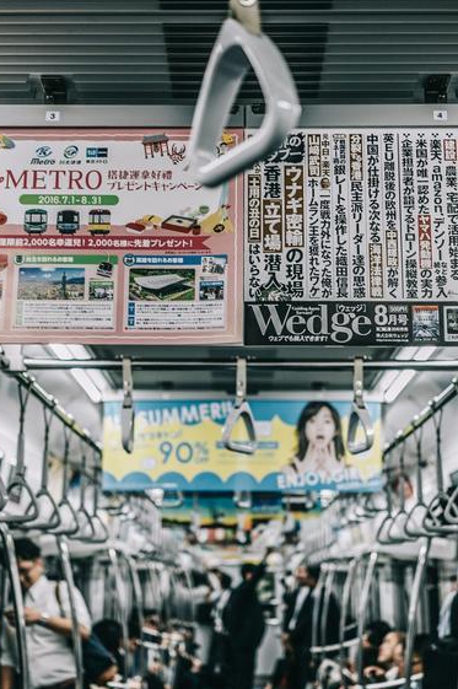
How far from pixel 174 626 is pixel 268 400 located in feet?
31.6

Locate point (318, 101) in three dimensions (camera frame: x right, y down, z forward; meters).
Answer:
(0.30, -0.81, 3.16)

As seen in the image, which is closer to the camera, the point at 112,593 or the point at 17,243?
the point at 17,243

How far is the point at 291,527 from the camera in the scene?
16.7 m

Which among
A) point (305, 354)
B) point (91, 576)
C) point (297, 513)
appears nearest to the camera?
point (305, 354)

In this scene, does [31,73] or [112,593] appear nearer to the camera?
[31,73]

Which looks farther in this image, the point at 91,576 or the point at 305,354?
the point at 91,576

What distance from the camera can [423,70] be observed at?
300cm

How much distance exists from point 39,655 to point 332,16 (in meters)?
5.32

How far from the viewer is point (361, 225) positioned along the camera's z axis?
2.95 m

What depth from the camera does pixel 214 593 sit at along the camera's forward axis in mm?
23279

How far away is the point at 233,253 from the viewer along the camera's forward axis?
290 centimetres

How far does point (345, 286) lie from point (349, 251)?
123 mm

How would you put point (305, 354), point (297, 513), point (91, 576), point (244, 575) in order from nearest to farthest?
point (305, 354)
point (91, 576)
point (244, 575)
point (297, 513)

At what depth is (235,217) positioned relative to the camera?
2.94 m

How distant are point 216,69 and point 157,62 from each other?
1335 millimetres

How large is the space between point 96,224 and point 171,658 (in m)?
10.8

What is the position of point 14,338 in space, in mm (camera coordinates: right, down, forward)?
(-634, -18, 2800)

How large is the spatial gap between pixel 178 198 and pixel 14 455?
14.0 feet

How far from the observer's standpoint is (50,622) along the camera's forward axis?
6765 millimetres

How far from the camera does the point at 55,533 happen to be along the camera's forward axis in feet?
17.4

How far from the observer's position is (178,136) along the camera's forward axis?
3003 mm

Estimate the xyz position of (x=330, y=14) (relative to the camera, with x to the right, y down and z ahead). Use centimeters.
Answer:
(29, -93, 270)
